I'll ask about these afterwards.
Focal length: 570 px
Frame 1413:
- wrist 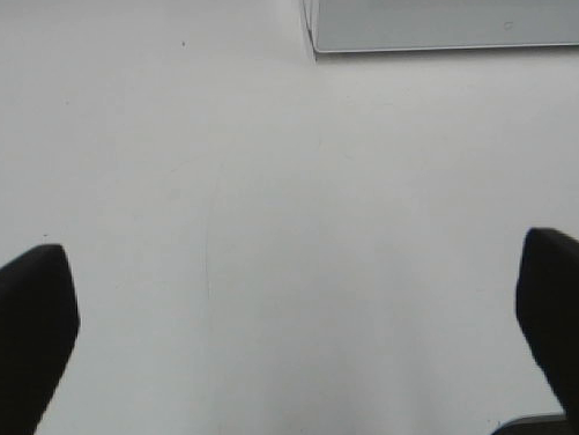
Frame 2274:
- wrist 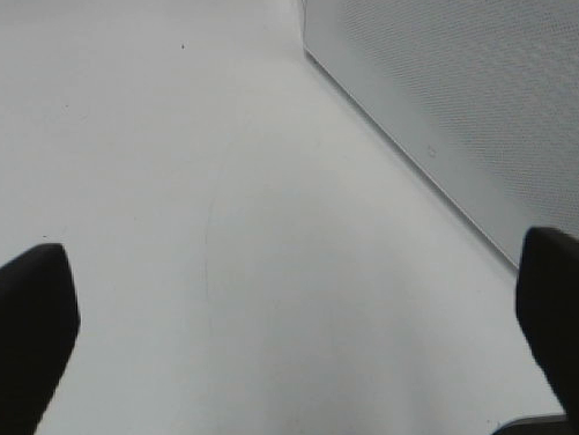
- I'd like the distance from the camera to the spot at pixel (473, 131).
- approx. 38.0 cm
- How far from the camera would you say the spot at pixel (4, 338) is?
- approx. 9.7 cm
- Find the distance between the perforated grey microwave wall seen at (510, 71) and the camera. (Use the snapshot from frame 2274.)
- approx. 32.9 cm
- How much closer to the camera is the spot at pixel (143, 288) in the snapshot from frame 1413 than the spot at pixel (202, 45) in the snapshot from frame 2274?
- 15.7 cm
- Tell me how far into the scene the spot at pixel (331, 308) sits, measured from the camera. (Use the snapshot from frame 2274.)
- approx. 40.0 cm
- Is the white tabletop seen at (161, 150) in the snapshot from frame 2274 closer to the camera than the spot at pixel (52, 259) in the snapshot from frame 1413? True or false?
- false
